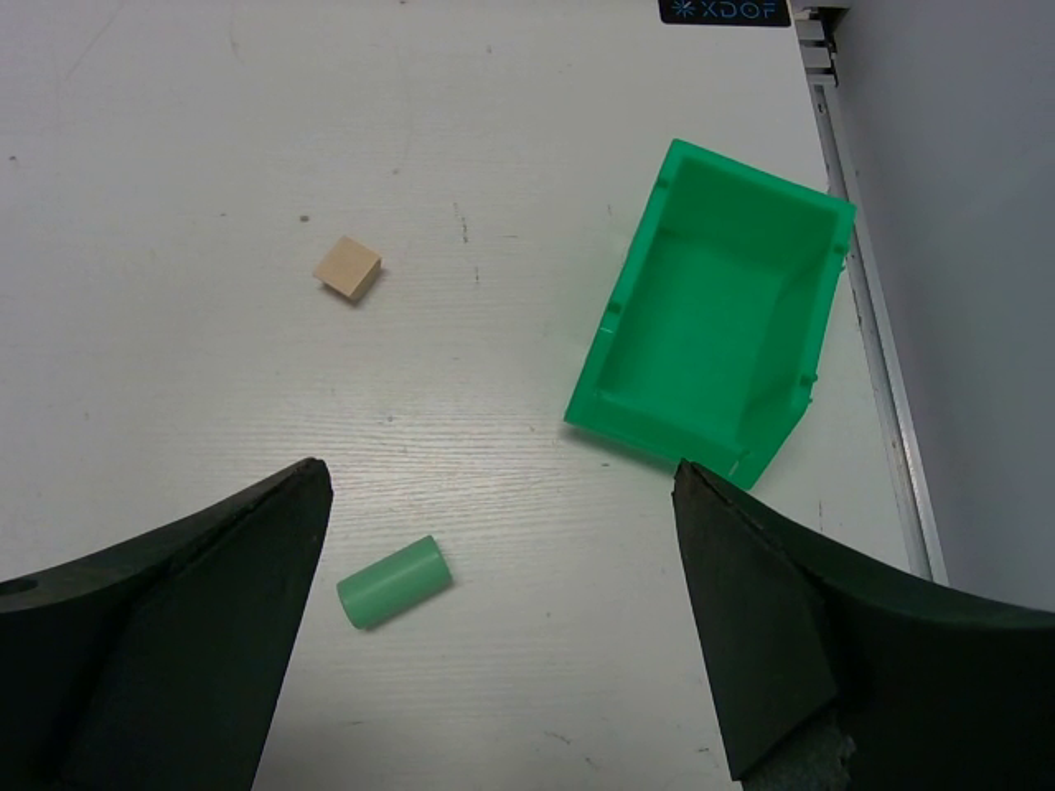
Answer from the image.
(1) Quick check: width of the mint green cylinder at (412, 575) in centimeters? Roughly is fine. Number only.
Solution: 3
(2) open gripper how much for the glossy green plastic bin at (701, 361) in centimeters? Roughly is fine. Number only.
Solution: 12
(3) Which would the camera see as farther away: the mint green cylinder at (412, 575) or the glossy green plastic bin at (701, 361)?
Solution: glossy green plastic bin
(4) Find the distance between the block at (350, 267) and the camera. Measure in centimeters. Roughly is fine. Number only.
Solution: 42
(5) Before I go further, how long is the glossy green plastic bin at (701, 361) in centimeters? Roughly is fine. Number only.
Solution: 18
(6) Can I get the width of the block at (350, 267) in centimeters? Roughly is fine. Number only.
Solution: 3
